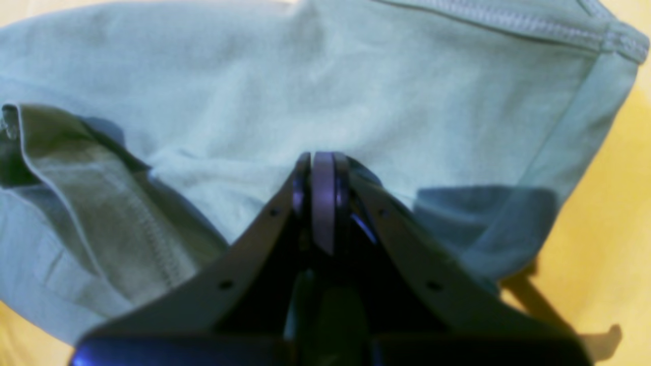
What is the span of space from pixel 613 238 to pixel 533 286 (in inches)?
1.45

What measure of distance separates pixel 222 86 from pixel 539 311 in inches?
6.92

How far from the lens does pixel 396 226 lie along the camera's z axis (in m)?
0.077

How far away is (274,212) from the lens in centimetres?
8.4

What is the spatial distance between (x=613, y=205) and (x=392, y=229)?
10.6 centimetres

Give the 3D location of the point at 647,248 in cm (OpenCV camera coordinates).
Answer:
(13.1, 2.7, 11.1)

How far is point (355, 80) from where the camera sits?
0.423ft

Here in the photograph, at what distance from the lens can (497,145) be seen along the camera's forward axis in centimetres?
11.3

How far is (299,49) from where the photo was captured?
13.0cm

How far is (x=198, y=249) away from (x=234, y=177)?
36 mm

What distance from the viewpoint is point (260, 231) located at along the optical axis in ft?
0.244

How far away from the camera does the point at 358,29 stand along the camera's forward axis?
0.125 meters

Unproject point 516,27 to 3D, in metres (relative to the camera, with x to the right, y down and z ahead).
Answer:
(0.078, -0.064, 0.113)

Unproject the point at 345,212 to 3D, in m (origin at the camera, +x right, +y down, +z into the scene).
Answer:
(0.006, 0.009, 0.088)

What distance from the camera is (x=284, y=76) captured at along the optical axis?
13.3 centimetres

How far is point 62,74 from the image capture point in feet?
0.437

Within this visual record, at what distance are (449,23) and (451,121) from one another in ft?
0.138
